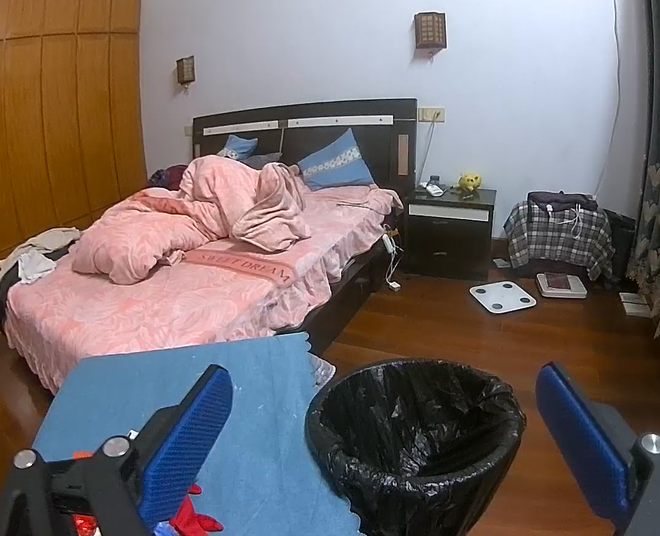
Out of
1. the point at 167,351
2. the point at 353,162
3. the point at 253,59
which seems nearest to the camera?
the point at 167,351

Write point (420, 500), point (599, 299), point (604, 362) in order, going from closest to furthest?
1. point (420, 500)
2. point (604, 362)
3. point (599, 299)

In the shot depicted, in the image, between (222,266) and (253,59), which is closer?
(222,266)

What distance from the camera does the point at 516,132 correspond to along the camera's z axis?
2012 mm

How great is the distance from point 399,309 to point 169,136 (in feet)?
9.284

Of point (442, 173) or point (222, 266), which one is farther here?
point (442, 173)

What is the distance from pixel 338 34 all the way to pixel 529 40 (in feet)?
4.208

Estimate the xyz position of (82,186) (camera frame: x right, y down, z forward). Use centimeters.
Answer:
(-237.3, -73.5, 296.7)

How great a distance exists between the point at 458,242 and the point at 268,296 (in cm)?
124.8

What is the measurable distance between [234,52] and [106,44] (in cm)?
149.8

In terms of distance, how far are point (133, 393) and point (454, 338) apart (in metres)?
1.360

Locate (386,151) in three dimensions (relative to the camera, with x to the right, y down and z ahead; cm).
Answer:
(35.5, -76.1, 236.1)

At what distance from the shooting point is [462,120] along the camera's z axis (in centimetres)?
214.1

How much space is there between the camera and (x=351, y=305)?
184.6cm

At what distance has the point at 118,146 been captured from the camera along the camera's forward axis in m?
3.257

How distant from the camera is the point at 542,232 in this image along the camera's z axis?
6.227 feet

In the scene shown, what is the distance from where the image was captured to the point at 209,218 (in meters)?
1.607

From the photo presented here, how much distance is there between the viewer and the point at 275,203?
149.0 centimetres

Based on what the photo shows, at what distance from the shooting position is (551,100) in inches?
72.24

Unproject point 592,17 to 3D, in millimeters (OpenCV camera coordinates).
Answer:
(1531, -1542, 1496)

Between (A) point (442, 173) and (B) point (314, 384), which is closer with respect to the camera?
(B) point (314, 384)

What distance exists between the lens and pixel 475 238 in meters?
1.996

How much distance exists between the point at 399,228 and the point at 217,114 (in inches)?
75.50
